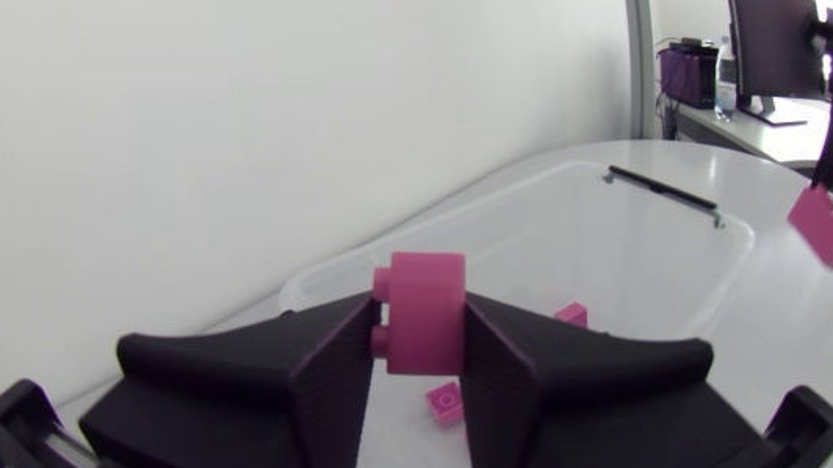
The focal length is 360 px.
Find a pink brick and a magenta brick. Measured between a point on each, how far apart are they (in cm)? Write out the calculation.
Pink brick: pixel (442, 403), depth ≈ 27.8 cm
Magenta brick: pixel (421, 312), depth ≈ 9.4 cm
Difference in the image plane ≈ 14.8 cm
Depth difference = 27.8 − 9.4 = 18.4 cm
Total distance = √(difference in the image plane² + depth difference²) = √(14.8² + 18.4²) = 23.6 cm
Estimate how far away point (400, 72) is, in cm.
56.6
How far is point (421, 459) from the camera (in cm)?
24.7
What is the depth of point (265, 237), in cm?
48.7
